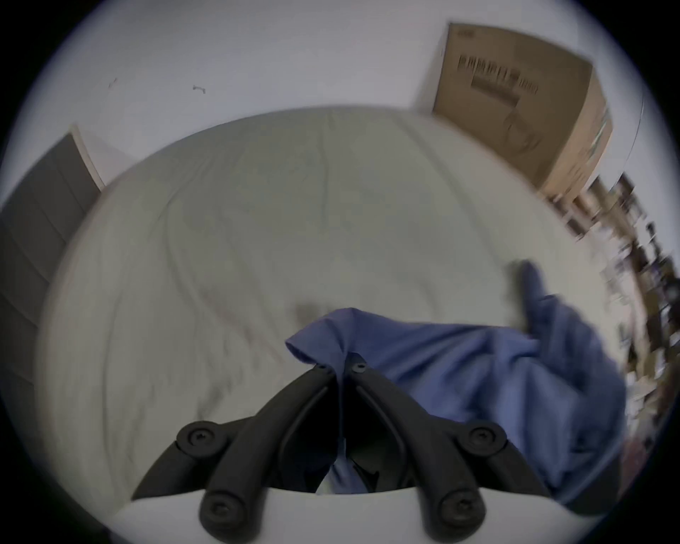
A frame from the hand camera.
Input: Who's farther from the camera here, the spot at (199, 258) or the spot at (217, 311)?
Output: The spot at (199, 258).
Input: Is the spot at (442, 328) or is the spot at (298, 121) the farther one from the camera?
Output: The spot at (298, 121).
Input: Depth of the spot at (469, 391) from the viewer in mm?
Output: 135 mm.
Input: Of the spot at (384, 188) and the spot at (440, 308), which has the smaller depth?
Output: The spot at (440, 308).
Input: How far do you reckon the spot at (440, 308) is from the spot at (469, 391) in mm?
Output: 84 mm.
